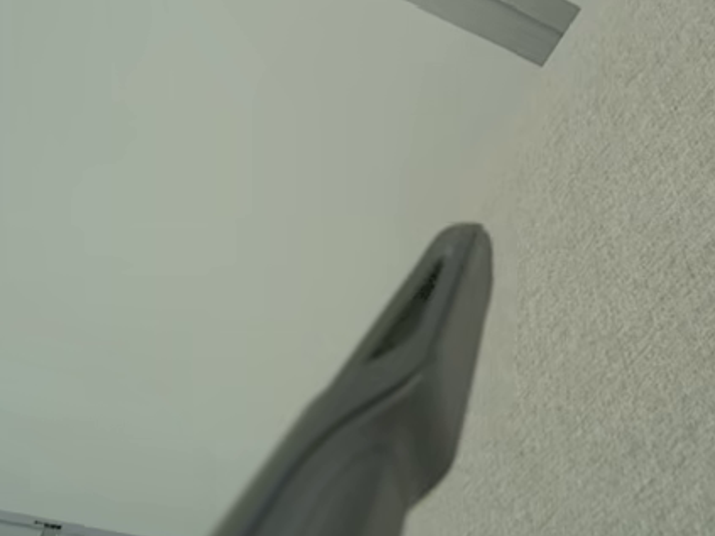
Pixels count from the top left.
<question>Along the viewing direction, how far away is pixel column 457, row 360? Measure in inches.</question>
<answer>3.7 in</answer>
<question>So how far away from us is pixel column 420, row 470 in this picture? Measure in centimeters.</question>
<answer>8.8 cm</answer>
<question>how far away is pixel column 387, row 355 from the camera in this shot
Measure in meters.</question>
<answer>0.090 m</answer>
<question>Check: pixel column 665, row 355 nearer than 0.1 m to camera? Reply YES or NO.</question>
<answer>NO</answer>
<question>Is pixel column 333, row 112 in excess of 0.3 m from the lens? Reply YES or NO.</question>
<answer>YES</answer>
